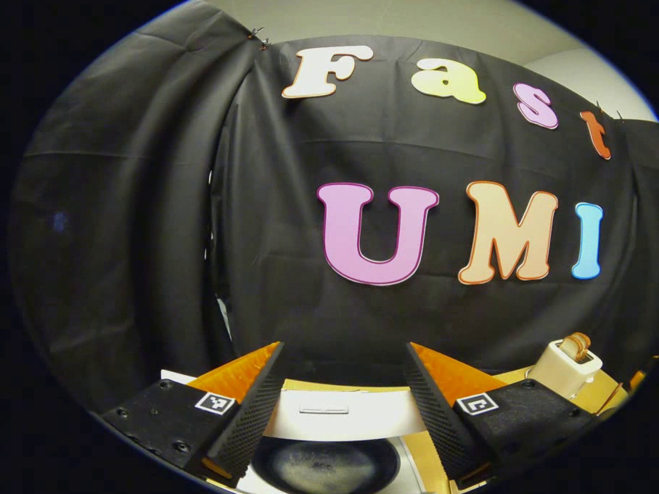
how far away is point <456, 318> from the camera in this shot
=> 0.566 m
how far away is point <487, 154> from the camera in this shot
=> 0.485 m
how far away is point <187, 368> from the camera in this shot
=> 0.472 m
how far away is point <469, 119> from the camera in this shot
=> 0.487 m
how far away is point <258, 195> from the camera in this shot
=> 0.606 m
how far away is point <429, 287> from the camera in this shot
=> 0.570 m
